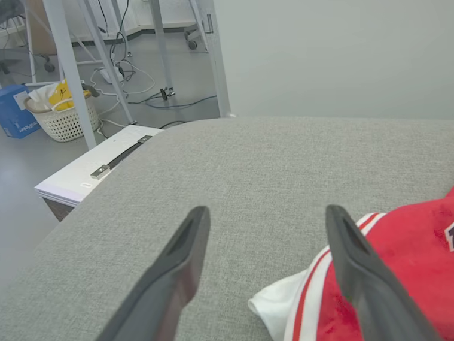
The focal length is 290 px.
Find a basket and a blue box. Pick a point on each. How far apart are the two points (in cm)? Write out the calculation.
Basket: pixel (60, 123), depth ≈ 121.7 cm
Blue box: pixel (15, 118), depth ≈ 129.3 cm
Difference across the image ≈ 27.3 cm
Depth difference = 129.3 - 121.7 = 7.6 cm
Straight-line distance = sqrt(difference across the image^2 + depth difference^2) = sqrt(27.3^2 + 7.6^2) = 28.3 cm
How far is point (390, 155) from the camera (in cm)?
30.1
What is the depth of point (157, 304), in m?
0.068
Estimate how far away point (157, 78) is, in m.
1.813
